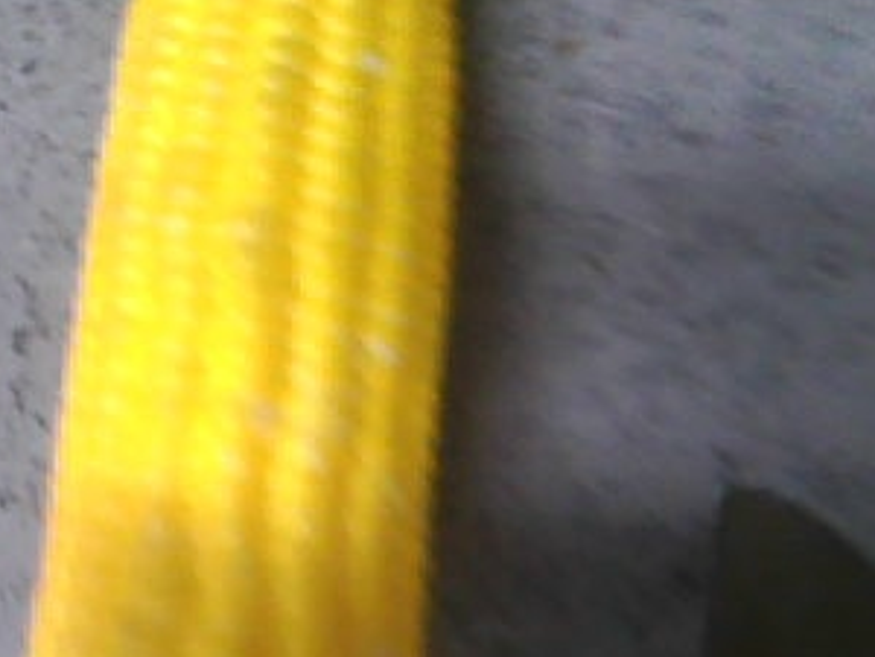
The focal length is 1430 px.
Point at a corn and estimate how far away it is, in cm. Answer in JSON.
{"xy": [228, 626], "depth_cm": 15.8}
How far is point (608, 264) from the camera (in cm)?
20.6
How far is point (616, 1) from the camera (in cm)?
21.5
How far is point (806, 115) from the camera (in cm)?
20.4
